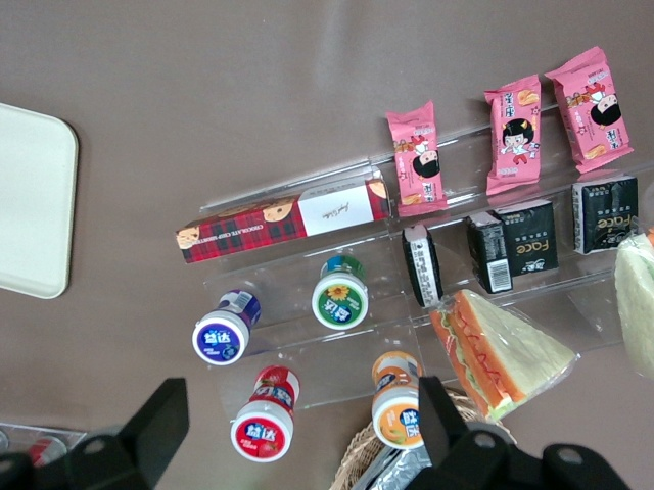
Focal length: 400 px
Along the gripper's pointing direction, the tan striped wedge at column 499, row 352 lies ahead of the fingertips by 0.159m.
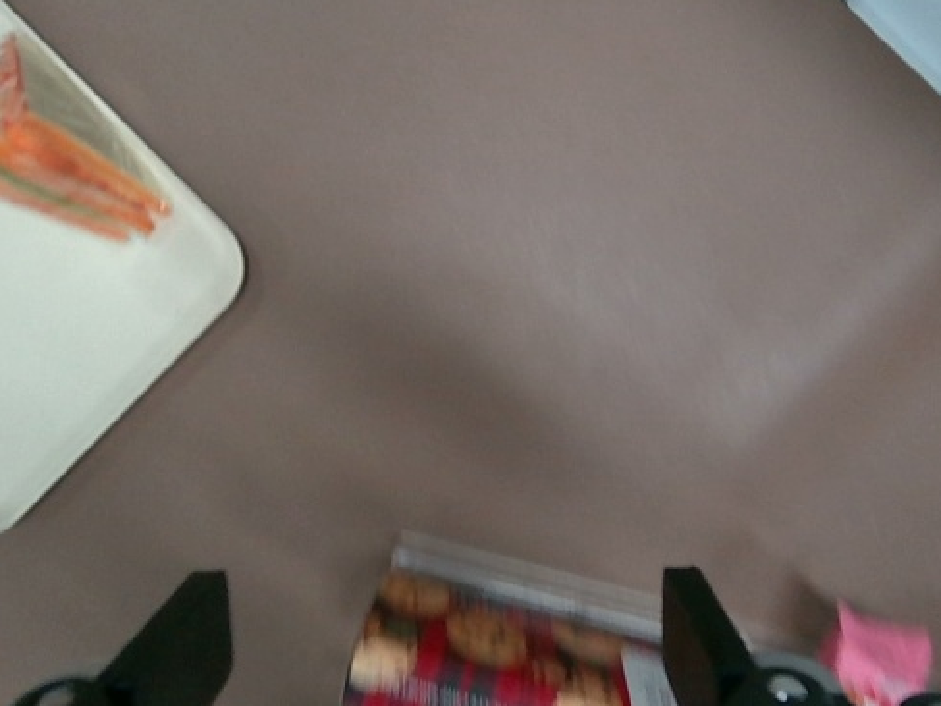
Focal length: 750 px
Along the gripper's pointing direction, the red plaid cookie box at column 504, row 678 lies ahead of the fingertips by 0.204m.
